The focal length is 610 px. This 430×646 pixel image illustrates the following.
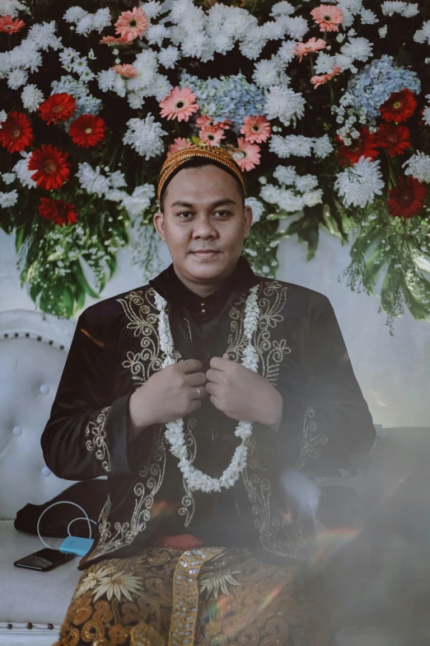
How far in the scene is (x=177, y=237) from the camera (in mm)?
1458

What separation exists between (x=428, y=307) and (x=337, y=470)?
54cm

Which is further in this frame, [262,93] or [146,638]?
[262,93]

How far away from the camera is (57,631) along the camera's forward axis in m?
1.43

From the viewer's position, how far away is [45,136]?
1.84 metres

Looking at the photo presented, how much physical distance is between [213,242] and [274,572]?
2.41ft

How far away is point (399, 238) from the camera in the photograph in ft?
5.73

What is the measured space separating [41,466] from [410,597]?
1.05 m

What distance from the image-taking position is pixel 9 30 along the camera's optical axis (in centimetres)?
182

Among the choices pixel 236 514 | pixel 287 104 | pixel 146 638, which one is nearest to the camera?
pixel 146 638

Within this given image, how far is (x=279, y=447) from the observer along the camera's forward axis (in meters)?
1.42

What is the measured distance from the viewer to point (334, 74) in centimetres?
176

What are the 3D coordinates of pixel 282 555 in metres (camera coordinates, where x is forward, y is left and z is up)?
(1.33, -0.15, -0.51)

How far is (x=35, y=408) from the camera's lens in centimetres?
180

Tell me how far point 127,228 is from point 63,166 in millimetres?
260

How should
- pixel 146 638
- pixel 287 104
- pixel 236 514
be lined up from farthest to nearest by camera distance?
pixel 287 104 → pixel 236 514 → pixel 146 638

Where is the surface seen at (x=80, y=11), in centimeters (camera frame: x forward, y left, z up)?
(181, 40, 92)

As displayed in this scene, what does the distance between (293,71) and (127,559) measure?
1.40m

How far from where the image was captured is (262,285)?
1540mm

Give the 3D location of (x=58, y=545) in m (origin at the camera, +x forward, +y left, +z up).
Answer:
(1.67, 0.43, -0.61)

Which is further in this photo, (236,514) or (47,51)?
(47,51)

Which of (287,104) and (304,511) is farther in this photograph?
(287,104)

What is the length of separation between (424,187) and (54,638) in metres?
1.52
